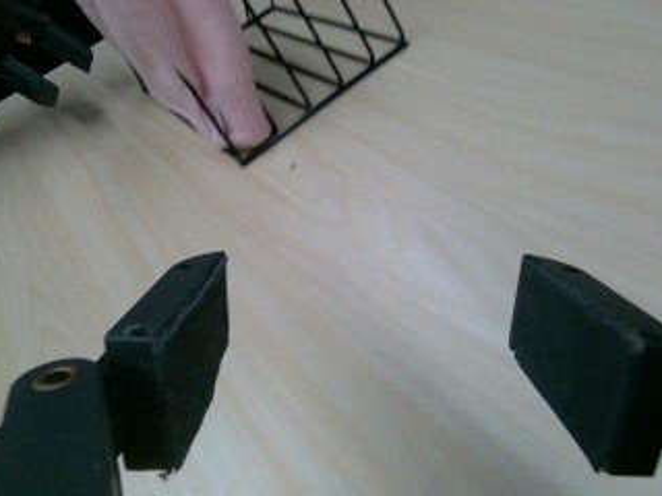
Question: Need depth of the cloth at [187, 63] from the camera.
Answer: approx. 11.2in

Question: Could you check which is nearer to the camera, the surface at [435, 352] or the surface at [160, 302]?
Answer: the surface at [160, 302]

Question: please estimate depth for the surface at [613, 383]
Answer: approx. 2.8in

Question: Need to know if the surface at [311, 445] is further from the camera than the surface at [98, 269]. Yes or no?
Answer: no

